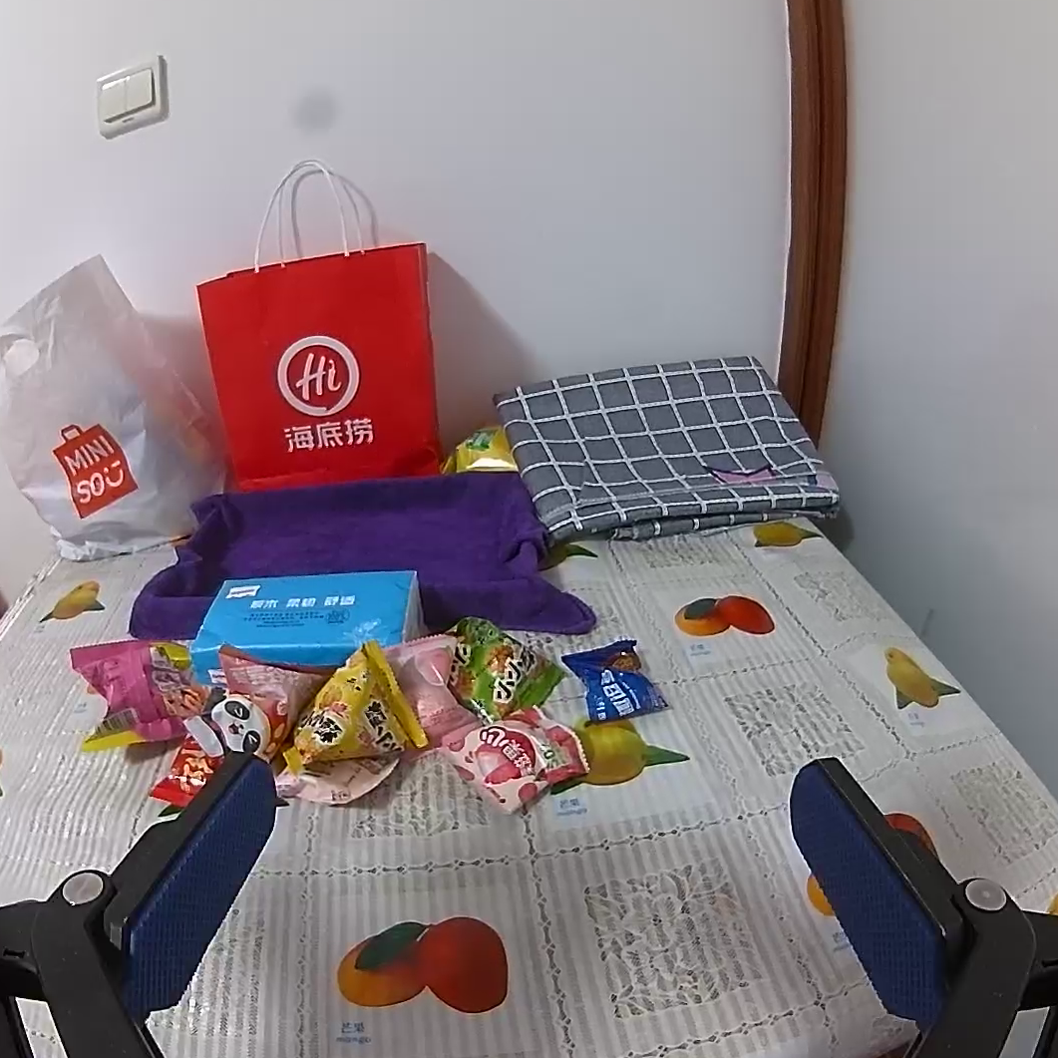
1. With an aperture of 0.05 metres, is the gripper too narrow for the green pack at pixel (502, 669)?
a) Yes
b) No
a
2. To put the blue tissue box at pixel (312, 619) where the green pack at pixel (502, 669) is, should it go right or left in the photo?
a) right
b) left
a
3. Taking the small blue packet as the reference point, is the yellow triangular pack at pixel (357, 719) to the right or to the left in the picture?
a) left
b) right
a
